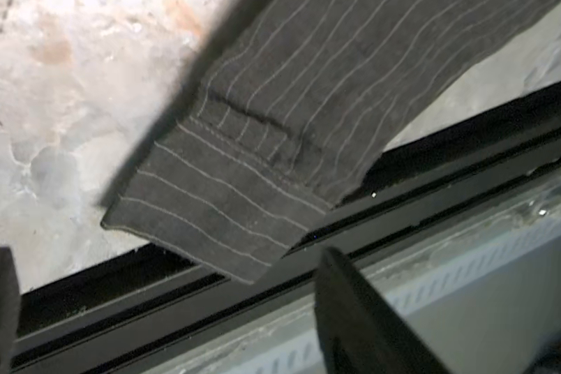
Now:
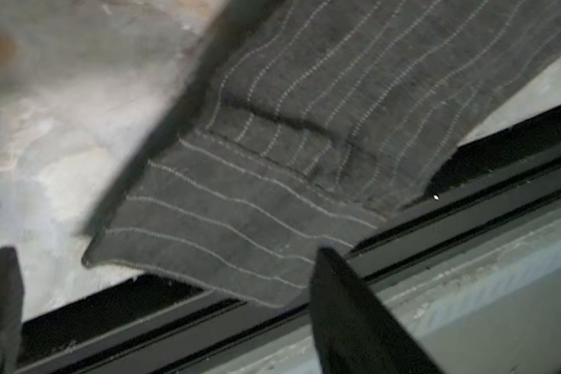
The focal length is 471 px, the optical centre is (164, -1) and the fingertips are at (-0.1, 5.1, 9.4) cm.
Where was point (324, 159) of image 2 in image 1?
[282, 148]
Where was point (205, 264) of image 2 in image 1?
[192, 237]
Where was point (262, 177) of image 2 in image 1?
[236, 160]
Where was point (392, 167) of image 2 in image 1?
[334, 158]
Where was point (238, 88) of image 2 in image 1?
[220, 88]
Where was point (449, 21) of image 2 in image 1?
[368, 46]
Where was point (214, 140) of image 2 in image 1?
[202, 126]
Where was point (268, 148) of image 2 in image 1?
[241, 135]
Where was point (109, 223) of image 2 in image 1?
[122, 192]
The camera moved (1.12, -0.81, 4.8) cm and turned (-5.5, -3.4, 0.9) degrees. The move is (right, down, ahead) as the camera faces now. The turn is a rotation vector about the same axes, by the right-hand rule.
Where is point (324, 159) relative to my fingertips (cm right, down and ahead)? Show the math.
In image 1: (282, 148)
Lens distortion: small
Without the rotation = (282, 148) rotated by (5.5, 3.4, -0.9) degrees = (311, 100)
Disparity in y = 100 - 159 = -59 px
Pixels from centre = 100 - (-1) = 101 px
Depth = (focal length · move down - pixels from centre · move ahead) / disparity = (471 · (-0.81) - 101 · 4.8) / (-59) = (-381.51 - 484.8) / (-59) = -866.31 / (-59) = 14.7 cm
Right of the camera ≈ 5.0 cm
Down from the camera ≈ 4.7 cm
From the fingertips = (right, down, depth) - fingertips = (5.0, 4.7, 14.7) - (-0.1, 5.1, 9.4) = (5.1, -0.4, 5.3) cm
Is that point where the fingertips would close? no
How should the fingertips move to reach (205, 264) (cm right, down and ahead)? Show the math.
In image 1: (192, 237)
Lens distortion: small
Without the rotation = (192, 237) rotated by (5.5, 3.4, -0.9) degrees = (222, 183)
Disparity in y = 183 - 264 = -81 px
Pixels from centre = 183 - (-1) = 184 px
Depth = (focal length · move down - pixels from centre · move ahead) / disparity = (471 · (-0.81) - 184 · 4.8) / (-81) = (-381.51 - 883.2) / (-81) = -1264.71 / (-81) = 15.6 cm
Right of the camera ≈ 1.4 cm
Down from the camera ≈ 8.2 cm
From the fingertips = (right, down, depth) - fingertips = (1.4, 8.2, 15.6) - (-0.1, 5.1, 9.4) = (1.5, 3.1, 6.2) cm
Is that point where the fingertips would close? no
